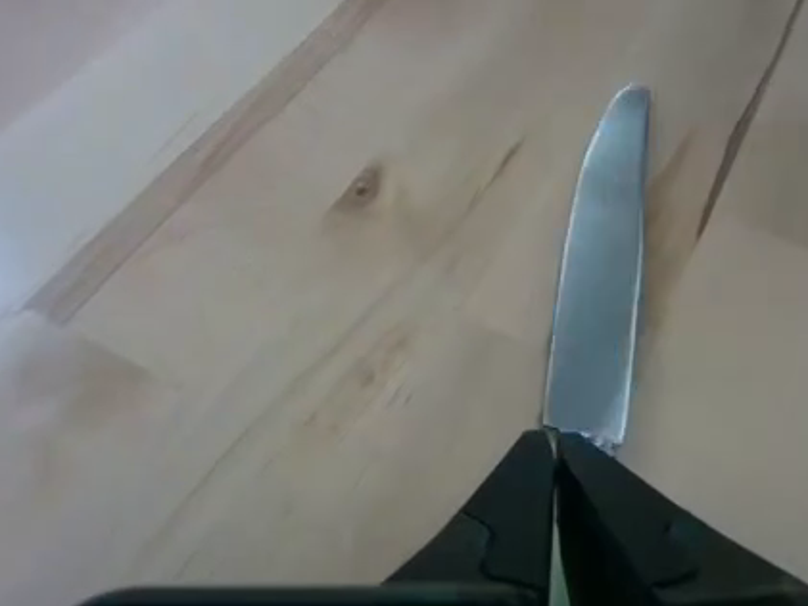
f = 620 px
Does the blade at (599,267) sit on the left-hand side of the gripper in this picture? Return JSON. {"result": false}
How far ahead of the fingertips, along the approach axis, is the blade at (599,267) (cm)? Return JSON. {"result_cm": 5.7}
